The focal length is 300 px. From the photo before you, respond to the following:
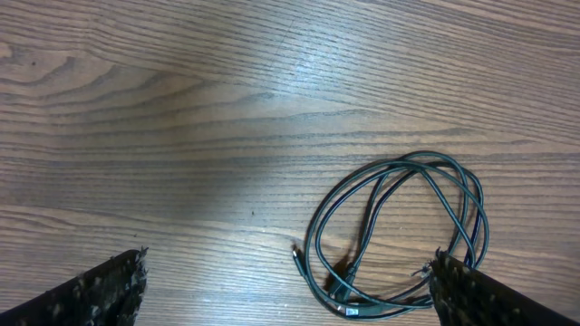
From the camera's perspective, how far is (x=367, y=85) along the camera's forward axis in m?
0.249

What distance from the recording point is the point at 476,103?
0.268 m

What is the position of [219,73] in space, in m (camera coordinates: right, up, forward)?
(-0.056, 0.071, 0.229)

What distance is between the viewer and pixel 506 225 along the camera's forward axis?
0.311 metres

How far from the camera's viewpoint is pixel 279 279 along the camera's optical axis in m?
0.288

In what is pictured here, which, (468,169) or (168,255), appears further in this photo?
(468,169)

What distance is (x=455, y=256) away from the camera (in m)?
0.313

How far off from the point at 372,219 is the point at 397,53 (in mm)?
150

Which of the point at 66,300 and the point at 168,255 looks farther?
the point at 168,255

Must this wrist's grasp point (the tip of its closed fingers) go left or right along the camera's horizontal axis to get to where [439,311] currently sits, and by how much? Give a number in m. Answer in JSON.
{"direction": "right", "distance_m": 0.047}

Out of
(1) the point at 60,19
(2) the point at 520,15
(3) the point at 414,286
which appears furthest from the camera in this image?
(3) the point at 414,286

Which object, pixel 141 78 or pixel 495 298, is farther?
pixel 141 78

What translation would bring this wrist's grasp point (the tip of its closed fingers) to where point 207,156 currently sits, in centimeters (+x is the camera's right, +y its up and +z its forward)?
(-6.9, 4.0, 15.0)

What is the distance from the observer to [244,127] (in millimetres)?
243

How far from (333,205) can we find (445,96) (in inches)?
5.51

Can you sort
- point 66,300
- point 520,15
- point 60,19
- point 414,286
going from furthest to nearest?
point 414,286
point 520,15
point 60,19
point 66,300

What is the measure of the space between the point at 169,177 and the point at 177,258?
0.078 metres

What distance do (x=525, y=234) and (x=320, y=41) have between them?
0.992ft

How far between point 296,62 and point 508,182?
247 millimetres

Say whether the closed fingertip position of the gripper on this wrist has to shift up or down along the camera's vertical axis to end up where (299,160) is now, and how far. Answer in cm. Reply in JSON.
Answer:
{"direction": "up", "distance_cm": 3.7}

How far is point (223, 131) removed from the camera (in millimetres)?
242

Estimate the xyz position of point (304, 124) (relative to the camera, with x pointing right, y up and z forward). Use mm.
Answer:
(11, 34, 250)

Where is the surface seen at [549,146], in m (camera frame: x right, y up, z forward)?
(0.259, 0.018, 0.292)

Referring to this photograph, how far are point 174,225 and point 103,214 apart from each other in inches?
2.27

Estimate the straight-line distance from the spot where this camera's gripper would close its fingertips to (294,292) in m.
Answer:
0.221

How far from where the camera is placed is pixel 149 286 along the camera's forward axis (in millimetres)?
269

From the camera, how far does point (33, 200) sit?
23.4 centimetres
